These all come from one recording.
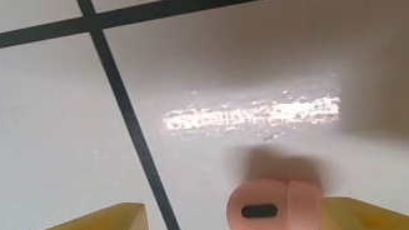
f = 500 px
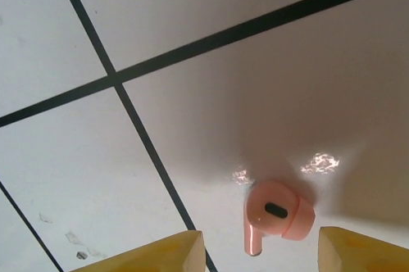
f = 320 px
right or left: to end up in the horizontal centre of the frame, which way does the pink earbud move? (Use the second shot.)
left
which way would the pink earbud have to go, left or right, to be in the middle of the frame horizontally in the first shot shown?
left
